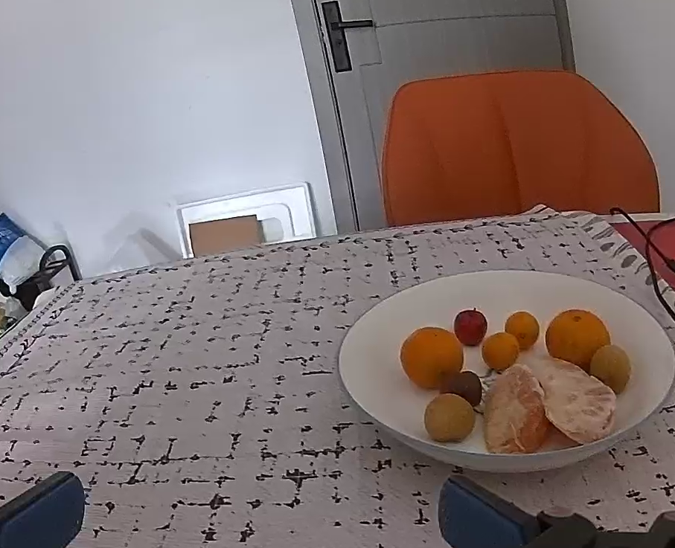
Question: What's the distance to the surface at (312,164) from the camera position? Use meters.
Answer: Roughly 1.837 m.

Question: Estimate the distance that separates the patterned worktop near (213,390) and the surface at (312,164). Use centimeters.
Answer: Roughly 152.2 cm in a straight line.

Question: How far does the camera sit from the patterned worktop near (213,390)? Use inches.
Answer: Its depth is about 15.1 in.

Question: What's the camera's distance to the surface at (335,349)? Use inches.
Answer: Maybe 16.1 in.

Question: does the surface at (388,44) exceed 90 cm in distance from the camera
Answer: yes

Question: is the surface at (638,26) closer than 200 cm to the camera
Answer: yes

